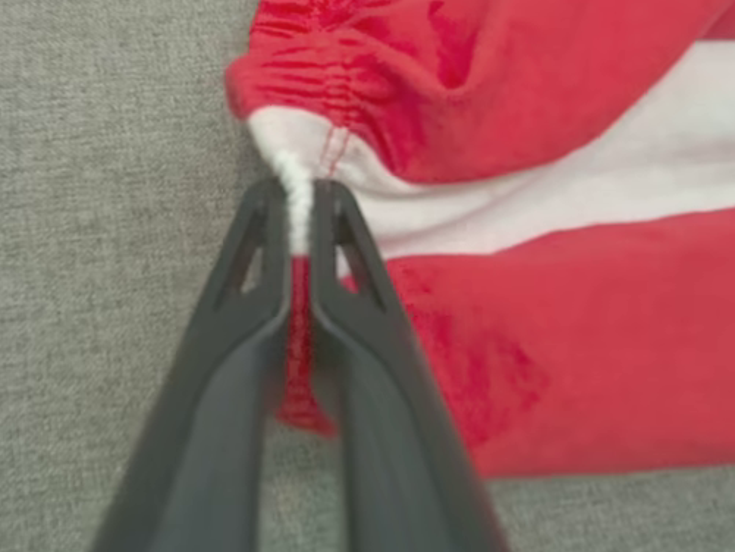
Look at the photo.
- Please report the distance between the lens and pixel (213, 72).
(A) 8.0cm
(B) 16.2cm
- B
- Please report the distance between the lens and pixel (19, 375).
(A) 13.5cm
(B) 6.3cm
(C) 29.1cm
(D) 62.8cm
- A
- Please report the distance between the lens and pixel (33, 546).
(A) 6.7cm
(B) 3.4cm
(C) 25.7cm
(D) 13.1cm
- D
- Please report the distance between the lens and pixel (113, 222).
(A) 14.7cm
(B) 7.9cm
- A
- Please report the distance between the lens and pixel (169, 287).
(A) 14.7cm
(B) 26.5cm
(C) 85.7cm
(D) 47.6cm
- A
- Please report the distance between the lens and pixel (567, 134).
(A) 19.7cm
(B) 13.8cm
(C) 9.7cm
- B
